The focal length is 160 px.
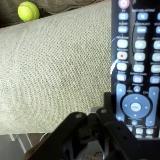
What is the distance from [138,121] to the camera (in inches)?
5.77

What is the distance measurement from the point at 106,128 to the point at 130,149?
0.092 ft

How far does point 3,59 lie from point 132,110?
1.043 ft

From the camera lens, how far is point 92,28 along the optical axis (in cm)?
31.7

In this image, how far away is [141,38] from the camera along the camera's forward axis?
0.393 feet

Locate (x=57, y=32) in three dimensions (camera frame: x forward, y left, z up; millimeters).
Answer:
(348, 45, 99)

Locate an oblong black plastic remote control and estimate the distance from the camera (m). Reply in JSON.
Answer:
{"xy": [142, 69], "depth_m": 0.128}

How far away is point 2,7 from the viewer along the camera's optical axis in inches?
22.79

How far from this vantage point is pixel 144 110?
0.463 feet

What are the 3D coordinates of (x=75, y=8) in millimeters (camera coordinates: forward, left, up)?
(552, 14, 238)

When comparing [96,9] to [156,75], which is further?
[96,9]

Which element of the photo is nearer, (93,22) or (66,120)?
(66,120)

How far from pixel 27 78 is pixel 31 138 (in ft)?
4.119

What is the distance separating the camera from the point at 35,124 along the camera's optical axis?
0.394 m

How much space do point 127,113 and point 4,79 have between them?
0.299m

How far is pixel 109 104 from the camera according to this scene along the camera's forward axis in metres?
0.134

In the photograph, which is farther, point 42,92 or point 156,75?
point 42,92

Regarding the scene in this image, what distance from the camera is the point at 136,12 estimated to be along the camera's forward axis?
11.4 centimetres
